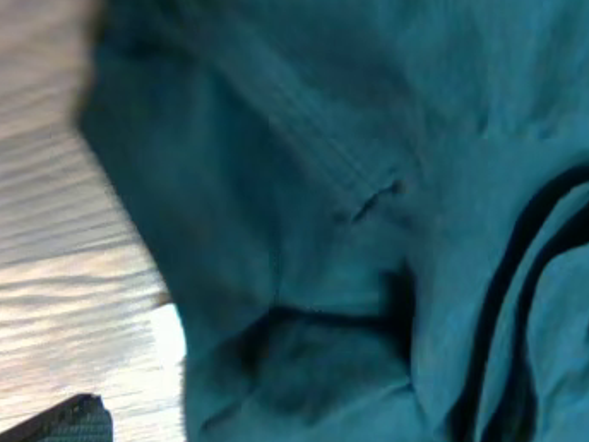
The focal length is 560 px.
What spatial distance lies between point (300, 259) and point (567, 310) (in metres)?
0.102

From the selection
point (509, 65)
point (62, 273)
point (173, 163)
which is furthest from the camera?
point (62, 273)

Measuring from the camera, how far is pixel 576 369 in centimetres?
21.4

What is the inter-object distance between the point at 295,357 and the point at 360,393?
2.7 centimetres

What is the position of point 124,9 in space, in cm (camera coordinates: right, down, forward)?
(-4.3, -5.5, 15.3)

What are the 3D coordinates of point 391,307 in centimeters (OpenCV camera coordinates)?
(3.7, 3.3, 20.8)

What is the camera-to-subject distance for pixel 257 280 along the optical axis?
0.197 meters

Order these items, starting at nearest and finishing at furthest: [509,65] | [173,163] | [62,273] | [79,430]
[79,430]
[509,65]
[173,163]
[62,273]

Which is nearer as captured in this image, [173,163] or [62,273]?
[173,163]

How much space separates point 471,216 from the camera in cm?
18.4

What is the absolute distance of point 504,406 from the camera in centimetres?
21.0

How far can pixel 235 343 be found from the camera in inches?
8.29

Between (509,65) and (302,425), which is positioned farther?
(302,425)

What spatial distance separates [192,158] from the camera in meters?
0.173

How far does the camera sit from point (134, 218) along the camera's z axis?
185mm

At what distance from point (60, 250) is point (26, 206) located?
1.8 centimetres

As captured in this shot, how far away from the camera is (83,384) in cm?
22.2

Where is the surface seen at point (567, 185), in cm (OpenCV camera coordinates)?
(9.3, -1.2, 17.8)

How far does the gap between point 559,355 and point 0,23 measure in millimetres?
210

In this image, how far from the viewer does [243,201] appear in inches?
7.13

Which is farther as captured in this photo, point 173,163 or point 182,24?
point 173,163

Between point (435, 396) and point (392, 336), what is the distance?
29mm
